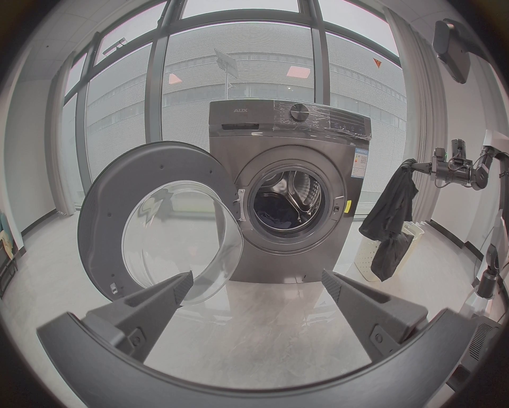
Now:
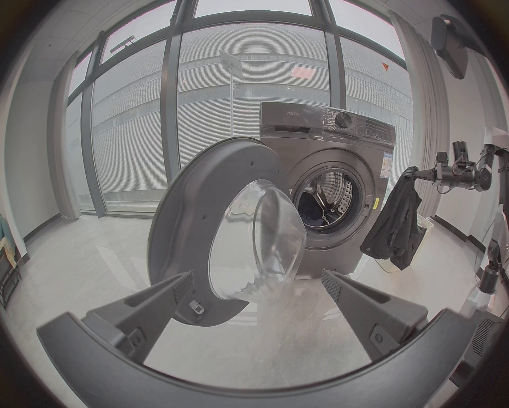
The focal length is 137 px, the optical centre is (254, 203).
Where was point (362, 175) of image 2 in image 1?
[328, 174]
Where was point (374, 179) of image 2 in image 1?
[343, 178]
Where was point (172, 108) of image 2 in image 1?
[156, 109]
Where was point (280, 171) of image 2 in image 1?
[215, 171]
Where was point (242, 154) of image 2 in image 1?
[148, 159]
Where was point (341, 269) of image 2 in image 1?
[312, 275]
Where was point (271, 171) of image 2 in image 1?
[198, 172]
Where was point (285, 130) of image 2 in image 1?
[233, 129]
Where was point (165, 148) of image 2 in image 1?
hidden
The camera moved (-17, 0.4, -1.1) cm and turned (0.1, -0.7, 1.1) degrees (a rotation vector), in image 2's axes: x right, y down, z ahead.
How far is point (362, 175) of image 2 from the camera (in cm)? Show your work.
Same point in image 1: (328, 174)
Lens distortion: too large to triangulate
Depth by eye ~ 46.6 cm
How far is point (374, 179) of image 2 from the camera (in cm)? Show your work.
Same point in image 1: (343, 178)
Lens distortion: too large to triangulate
Depth by eye ~ 45.8 cm
